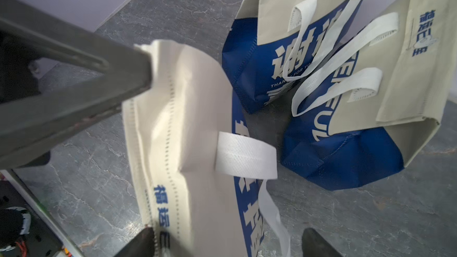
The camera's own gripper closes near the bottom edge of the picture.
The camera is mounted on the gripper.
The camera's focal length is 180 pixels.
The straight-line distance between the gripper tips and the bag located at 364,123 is 15.8 centimetres.
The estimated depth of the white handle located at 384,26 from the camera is 19.7 centimetres.
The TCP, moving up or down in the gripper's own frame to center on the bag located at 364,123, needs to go 2.8 centimetres up.
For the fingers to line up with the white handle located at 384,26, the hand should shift 17.6 centimetres right.
